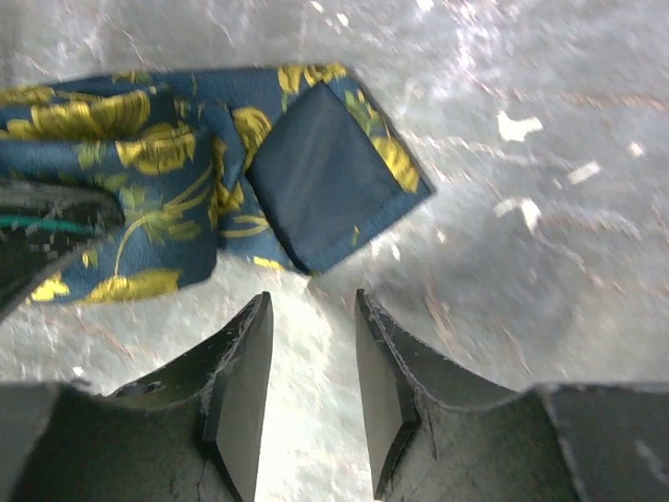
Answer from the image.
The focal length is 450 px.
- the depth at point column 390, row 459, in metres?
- It's roughly 0.081 metres from the lens.
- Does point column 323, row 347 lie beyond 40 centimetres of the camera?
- no
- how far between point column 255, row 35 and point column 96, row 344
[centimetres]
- I get 16.1 centimetres.
